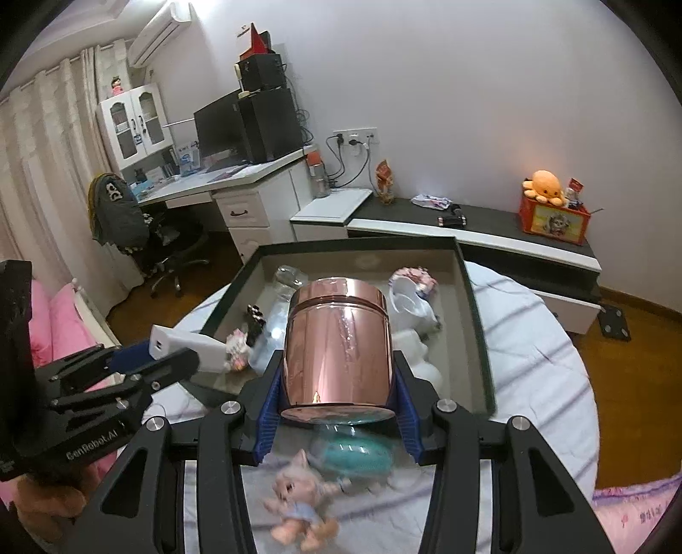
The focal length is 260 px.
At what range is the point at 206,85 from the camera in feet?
4.037

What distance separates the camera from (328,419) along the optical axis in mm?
100

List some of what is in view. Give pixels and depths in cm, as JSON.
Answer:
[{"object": "low dark-topped cabinet", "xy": [490, 222], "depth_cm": 97.9}, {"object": "box", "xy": [478, 324], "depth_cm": 20.2}, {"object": "shiny rose-gold canister", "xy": [339, 345], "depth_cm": 9.1}, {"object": "small plush doll", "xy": [299, 503], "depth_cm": 13.2}]

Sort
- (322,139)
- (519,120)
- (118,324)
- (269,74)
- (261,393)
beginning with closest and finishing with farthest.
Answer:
(261,393) → (519,120) → (269,74) → (322,139) → (118,324)

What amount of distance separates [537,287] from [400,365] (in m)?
1.062

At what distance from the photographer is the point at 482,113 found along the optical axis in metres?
0.818

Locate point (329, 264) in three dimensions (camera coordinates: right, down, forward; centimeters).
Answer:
(-0.9, -3.7, 35.7)

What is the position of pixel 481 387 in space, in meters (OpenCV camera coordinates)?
(0.113, 0.074, 0.172)

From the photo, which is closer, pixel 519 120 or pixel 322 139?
pixel 519 120

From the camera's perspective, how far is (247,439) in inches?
2.63

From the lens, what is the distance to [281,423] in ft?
0.709

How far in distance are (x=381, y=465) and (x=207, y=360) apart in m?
0.138

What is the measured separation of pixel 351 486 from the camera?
0.536ft

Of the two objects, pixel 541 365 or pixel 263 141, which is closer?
pixel 541 365

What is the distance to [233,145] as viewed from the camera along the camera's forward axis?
1.315 metres

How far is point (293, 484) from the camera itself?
0.145 meters

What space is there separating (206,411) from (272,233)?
1.010 metres

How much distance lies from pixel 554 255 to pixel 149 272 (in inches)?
95.77
